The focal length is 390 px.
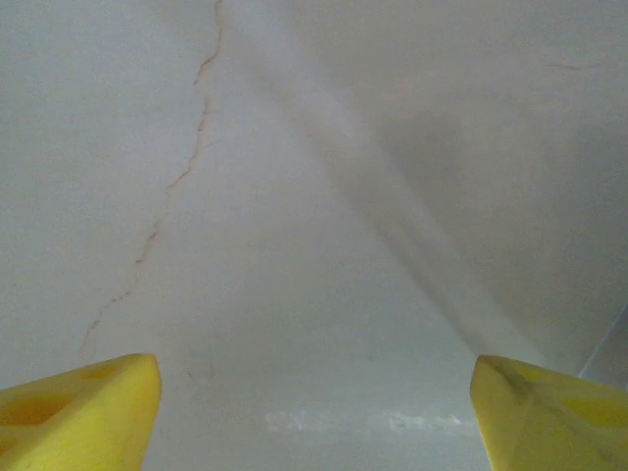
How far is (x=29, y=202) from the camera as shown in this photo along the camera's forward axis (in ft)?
0.451

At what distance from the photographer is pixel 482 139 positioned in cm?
10.1

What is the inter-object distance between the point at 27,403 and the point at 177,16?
4.17 inches

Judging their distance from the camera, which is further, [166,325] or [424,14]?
[166,325]

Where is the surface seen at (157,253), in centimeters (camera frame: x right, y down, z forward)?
(-5.2, 0.6, 12.9)

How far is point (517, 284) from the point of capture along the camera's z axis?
0.347 feet

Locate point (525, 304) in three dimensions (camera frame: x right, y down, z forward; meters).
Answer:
(0.059, 0.019, 0.106)

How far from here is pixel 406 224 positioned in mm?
110

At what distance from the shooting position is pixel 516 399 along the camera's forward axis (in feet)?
0.250

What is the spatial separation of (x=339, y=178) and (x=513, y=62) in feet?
0.174

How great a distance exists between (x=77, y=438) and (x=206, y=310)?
6.6 centimetres

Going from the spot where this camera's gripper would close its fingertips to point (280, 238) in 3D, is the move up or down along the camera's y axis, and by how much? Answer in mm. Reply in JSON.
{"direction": "up", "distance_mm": 33}

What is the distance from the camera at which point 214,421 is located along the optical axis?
137mm

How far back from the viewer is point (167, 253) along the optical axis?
12.9 centimetres

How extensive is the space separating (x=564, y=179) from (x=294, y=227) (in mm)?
74

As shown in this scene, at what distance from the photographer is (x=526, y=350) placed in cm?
10.9

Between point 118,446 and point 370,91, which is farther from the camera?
point 370,91

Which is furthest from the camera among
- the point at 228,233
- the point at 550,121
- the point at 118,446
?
the point at 228,233

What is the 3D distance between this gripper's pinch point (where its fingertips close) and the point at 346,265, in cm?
3.4

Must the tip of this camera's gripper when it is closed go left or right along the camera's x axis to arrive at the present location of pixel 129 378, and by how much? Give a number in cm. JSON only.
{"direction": "left", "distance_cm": 4.0}

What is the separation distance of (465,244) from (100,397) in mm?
94

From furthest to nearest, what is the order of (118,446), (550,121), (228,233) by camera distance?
(228,233) → (550,121) → (118,446)

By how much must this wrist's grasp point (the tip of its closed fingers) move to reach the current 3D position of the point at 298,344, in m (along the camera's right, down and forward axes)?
(-0.006, 0.002, 0.030)

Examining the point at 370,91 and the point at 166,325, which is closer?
the point at 370,91

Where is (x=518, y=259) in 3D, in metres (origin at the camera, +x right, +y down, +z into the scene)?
(0.056, 0.007, 0.105)

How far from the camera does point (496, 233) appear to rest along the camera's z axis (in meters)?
0.105

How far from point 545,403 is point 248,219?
88mm
